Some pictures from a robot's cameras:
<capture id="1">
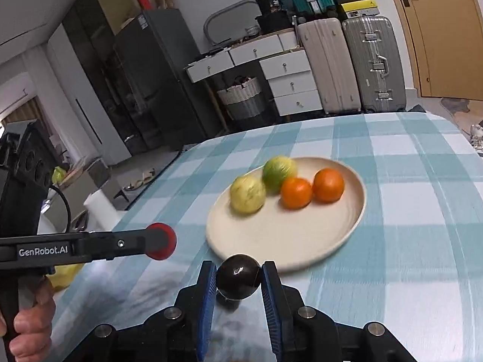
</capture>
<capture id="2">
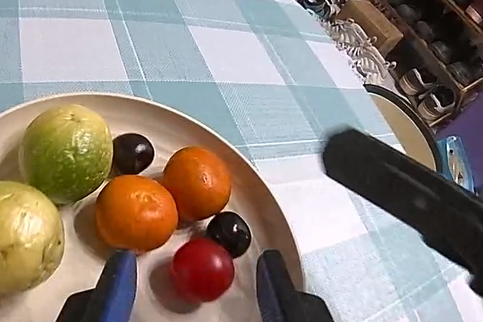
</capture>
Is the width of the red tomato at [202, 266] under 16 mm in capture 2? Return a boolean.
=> False
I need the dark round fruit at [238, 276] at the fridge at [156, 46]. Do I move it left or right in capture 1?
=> Left.
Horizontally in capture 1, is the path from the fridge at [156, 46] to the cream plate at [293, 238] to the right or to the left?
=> Right.
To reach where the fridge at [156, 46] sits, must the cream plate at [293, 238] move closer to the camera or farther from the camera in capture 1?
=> Farther.
